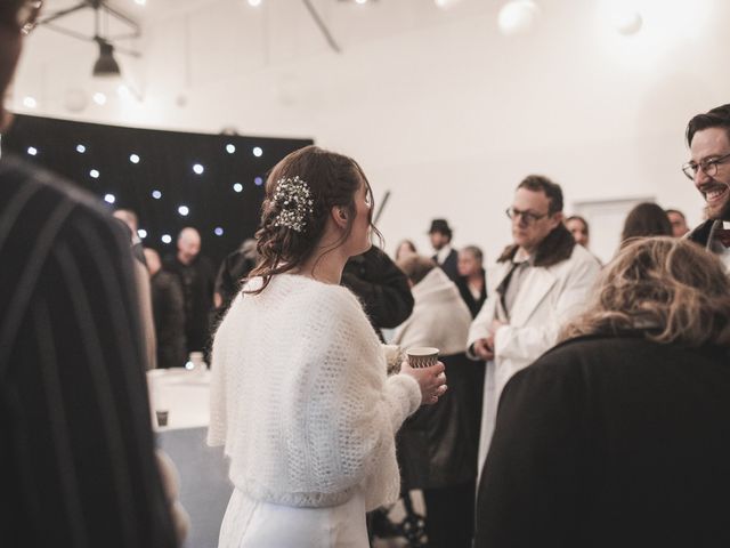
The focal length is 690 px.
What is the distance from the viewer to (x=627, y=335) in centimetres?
114

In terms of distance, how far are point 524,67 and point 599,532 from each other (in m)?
7.60

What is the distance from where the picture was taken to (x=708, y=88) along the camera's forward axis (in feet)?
22.2

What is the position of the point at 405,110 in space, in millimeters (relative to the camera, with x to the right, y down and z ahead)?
(535, -2164, 9125)

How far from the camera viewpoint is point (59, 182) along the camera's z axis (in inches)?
25.8

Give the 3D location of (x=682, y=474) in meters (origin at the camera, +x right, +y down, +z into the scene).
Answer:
(0.50, 0.31, 1.08)

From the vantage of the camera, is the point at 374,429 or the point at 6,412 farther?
the point at 374,429

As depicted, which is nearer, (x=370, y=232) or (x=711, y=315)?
(x=711, y=315)

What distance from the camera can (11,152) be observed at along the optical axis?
357 cm

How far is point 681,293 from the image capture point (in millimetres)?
1128

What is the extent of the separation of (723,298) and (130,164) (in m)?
3.77

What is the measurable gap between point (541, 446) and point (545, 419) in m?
0.04

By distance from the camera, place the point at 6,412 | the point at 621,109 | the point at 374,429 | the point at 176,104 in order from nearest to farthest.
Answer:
1. the point at 6,412
2. the point at 374,429
3. the point at 621,109
4. the point at 176,104

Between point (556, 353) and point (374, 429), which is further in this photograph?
point (374, 429)

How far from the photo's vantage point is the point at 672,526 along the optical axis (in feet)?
3.55

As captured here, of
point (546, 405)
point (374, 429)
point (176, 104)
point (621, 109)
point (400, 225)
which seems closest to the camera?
point (546, 405)

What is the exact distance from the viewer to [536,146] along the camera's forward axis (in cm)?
796

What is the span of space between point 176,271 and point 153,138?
101cm

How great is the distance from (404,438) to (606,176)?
5.18 meters

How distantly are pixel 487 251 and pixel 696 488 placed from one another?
24.6 ft

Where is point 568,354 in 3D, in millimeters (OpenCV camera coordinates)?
(333, 132, 1129)

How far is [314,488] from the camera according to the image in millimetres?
1413

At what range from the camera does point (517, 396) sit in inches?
45.9
